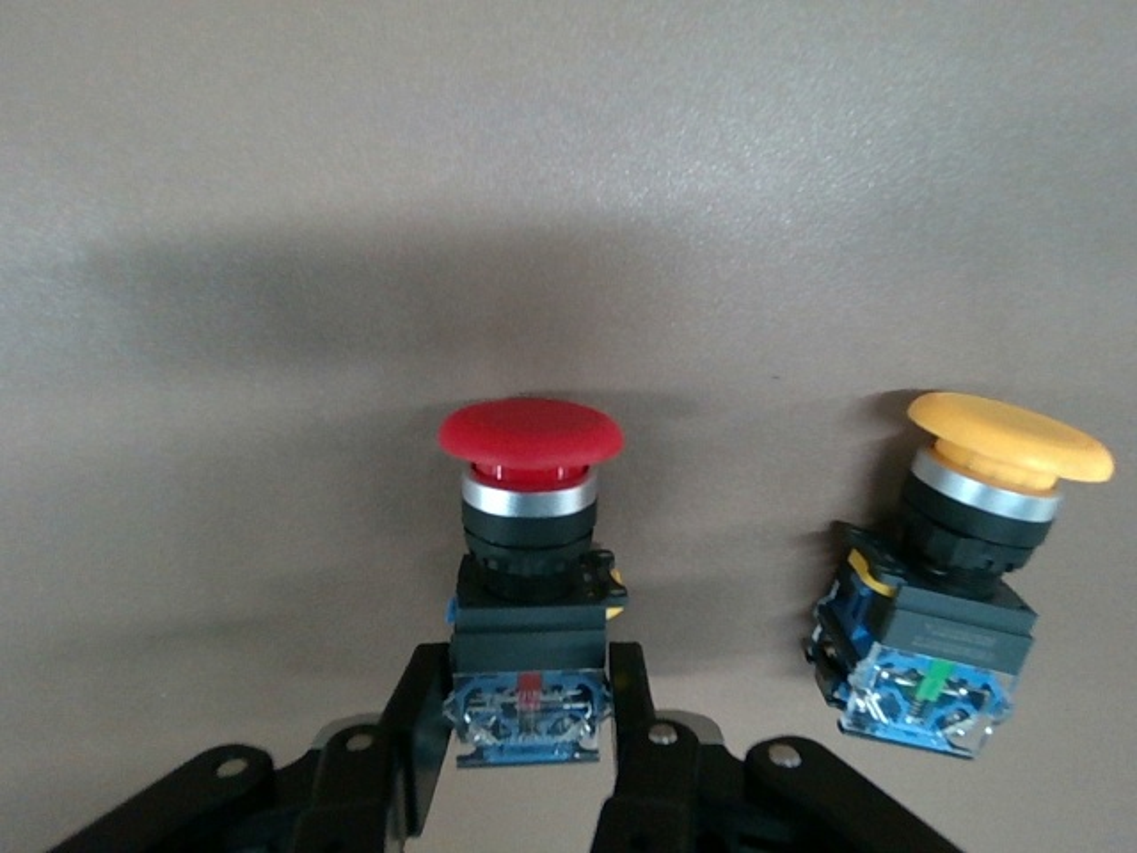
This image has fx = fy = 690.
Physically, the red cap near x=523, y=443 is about 0.038m in length.
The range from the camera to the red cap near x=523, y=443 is 0.140m.
